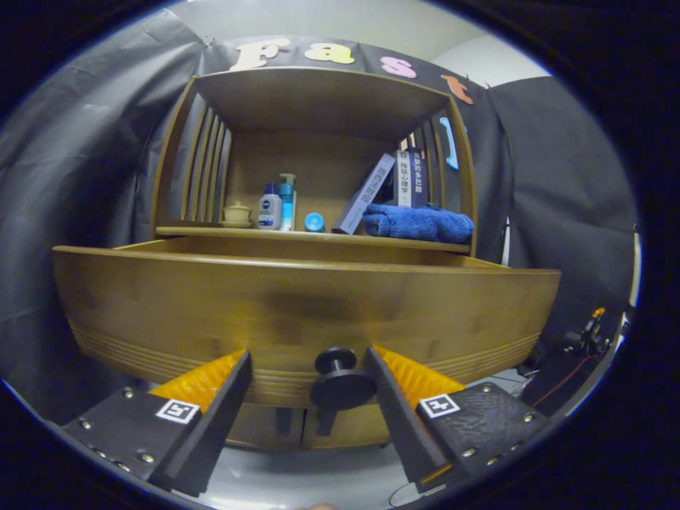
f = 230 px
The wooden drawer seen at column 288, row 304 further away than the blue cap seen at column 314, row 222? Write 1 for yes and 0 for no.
0
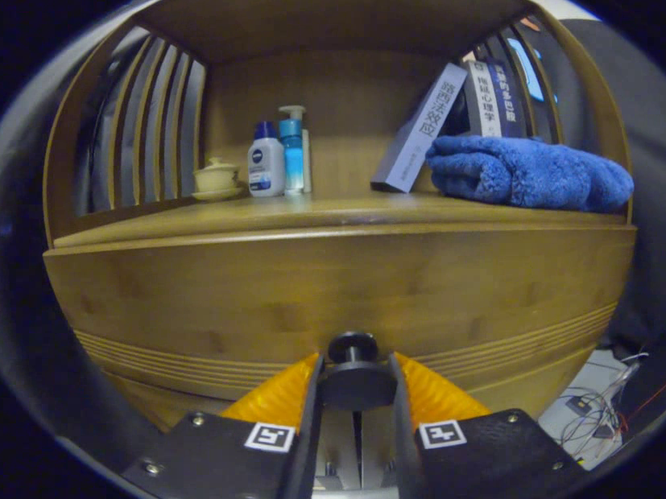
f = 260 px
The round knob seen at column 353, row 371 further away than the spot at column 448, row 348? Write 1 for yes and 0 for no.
0
